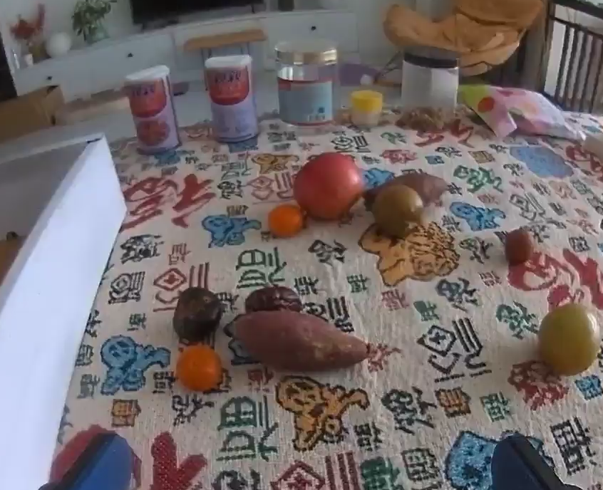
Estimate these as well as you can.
I'd like to know how much farther pixel <23, 91> is than pixel <331, 420> from where the camera is. Answer in mm.
2247
Tell me the distance from the viewpoint to the sweet potato at <300, 343>. Answer in mm.
284
Order pixel <16, 268> and pixel <574, 290> by distance to the camera: which is closest?
pixel <16, 268>
Could you work out the distance between the sweet potato at <300, 343> and pixel <278, 473>? Answer in mm.
86
Identify whichever of pixel <123, 258> and pixel <278, 473> lies farther from the camera.
pixel <123, 258>
What's the camera's distance to pixel <216, 6>? Answer in mm.
2591
Straight-line distance, pixel <331, 420> to pixel <574, 290>? Answer in mm.
259
